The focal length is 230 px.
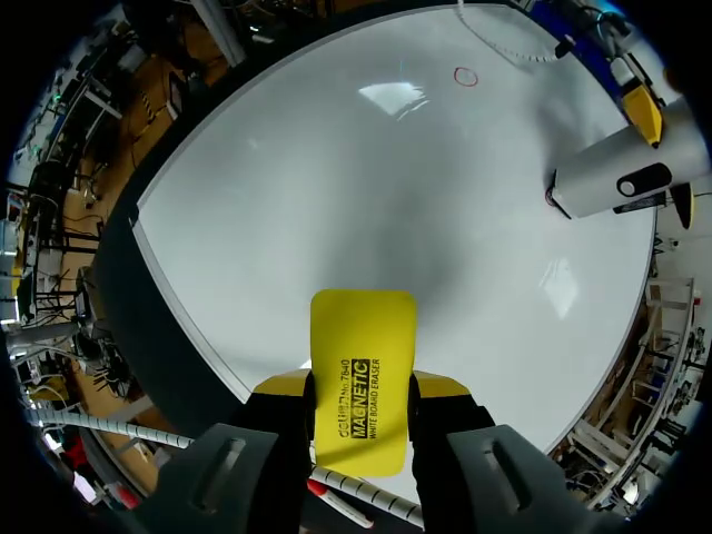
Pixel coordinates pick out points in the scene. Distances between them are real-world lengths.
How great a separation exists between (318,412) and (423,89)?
0.265 meters

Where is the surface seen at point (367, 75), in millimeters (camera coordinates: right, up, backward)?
(6, 196, -172)

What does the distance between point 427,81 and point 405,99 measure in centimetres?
4.2

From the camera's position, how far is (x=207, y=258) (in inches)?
6.69

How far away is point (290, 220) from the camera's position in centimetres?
17.0

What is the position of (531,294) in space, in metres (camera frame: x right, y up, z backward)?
(0.151, -0.020, -0.169)

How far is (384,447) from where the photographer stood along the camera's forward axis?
3.37 inches

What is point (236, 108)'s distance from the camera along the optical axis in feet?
0.564

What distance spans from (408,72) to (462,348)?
26.7 centimetres

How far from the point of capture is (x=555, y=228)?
16.9cm

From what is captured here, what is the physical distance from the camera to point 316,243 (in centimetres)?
17.0

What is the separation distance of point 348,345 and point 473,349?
126 millimetres

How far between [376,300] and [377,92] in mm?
193

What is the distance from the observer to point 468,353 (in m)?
0.169

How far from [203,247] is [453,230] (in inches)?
8.23

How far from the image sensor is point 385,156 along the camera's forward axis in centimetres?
17.1

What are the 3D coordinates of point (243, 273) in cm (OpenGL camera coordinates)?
(-9.4, -0.1, -17.0)

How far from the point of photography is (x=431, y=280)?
16.9cm
